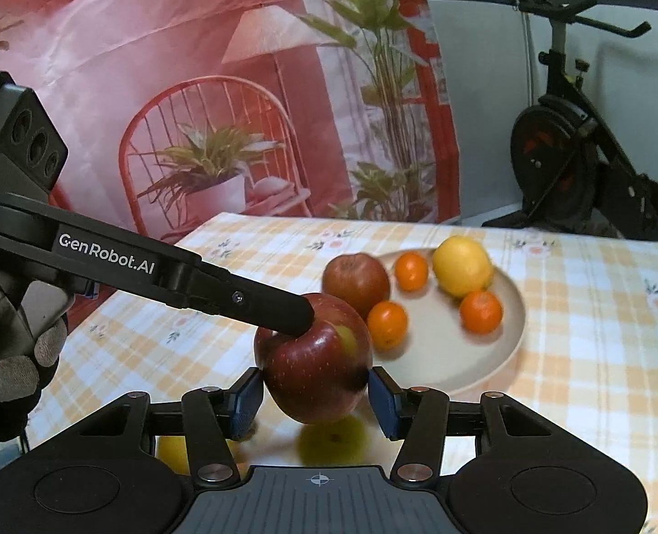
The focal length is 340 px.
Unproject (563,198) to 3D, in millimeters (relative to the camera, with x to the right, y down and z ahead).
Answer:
(890, -279, 1043)

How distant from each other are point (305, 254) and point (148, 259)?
374mm

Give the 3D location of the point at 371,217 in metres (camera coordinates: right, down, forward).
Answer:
(0.118, -0.140, 0.947)

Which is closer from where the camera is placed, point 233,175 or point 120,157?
point 120,157

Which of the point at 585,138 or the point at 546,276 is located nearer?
the point at 546,276

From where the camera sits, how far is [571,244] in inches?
13.70

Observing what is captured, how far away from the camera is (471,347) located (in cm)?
25.9

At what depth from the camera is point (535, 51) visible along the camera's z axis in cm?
109.5

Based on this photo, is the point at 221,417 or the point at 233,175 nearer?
the point at 221,417

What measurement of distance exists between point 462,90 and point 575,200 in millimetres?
614

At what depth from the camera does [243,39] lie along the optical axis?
24.02 inches

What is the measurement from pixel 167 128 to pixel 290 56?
1.053 ft

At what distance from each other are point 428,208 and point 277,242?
0.63 metres

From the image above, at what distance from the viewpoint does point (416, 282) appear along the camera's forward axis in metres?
0.33

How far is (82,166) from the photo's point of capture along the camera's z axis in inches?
22.35

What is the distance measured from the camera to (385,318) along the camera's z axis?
0.27 meters

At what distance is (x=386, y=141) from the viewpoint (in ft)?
2.84

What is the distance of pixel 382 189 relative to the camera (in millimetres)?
919

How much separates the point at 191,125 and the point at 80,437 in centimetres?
73.1

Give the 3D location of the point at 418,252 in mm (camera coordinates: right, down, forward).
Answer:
(97, -17, 359)

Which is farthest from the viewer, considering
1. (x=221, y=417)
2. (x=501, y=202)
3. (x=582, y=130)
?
(x=501, y=202)

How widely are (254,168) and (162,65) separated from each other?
33.1cm

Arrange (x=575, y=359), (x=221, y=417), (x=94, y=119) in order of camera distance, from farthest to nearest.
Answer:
(x=94, y=119) → (x=575, y=359) → (x=221, y=417)
